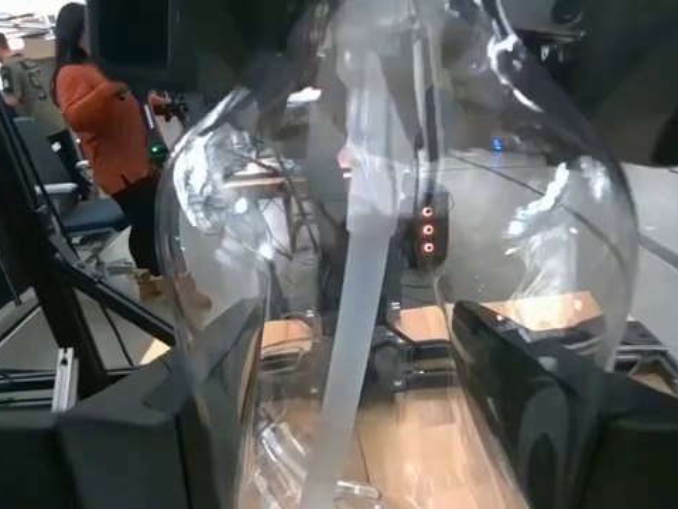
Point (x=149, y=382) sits 2.5 inches from the camera.
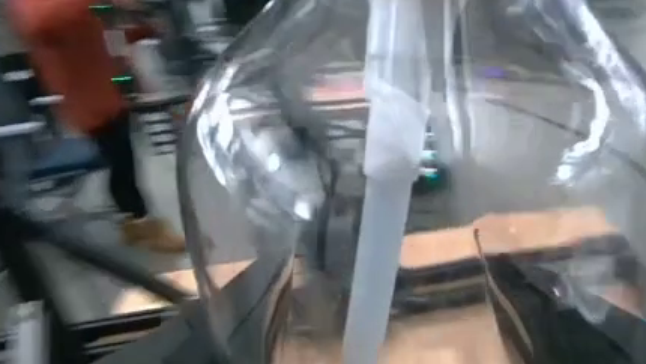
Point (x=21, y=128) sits 116.1 inches from the camera.
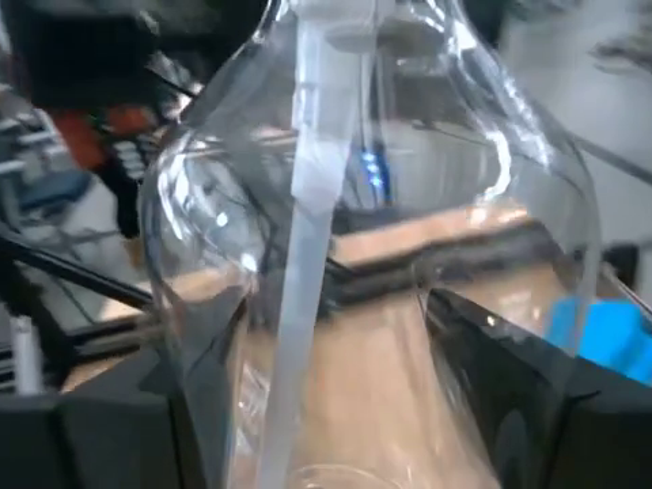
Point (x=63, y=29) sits 5.1 inches from the camera.
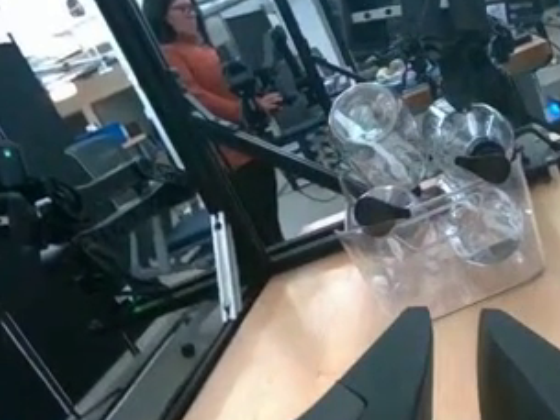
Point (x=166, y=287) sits 39.0 inches from the camera.
